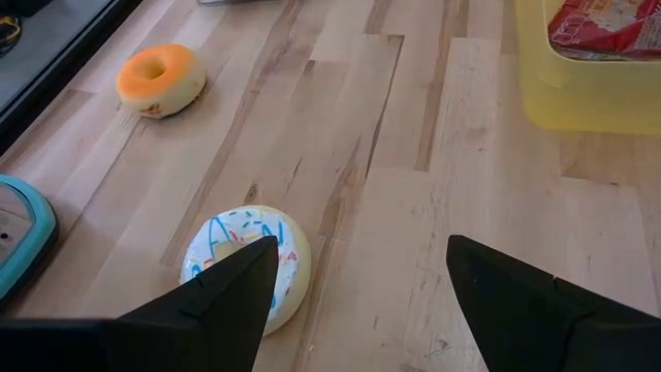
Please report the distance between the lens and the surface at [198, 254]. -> Its depth is about 20.5 cm.
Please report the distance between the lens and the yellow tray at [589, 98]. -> Its depth is about 21.0 cm.
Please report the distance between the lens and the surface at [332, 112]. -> Its depth is about 29.0 cm.
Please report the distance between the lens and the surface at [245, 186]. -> Its depth is about 26.4 cm.
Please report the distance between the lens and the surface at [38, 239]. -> Its depth is about 24.5 cm.
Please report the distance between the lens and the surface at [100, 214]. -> Its depth is about 27.2 cm.
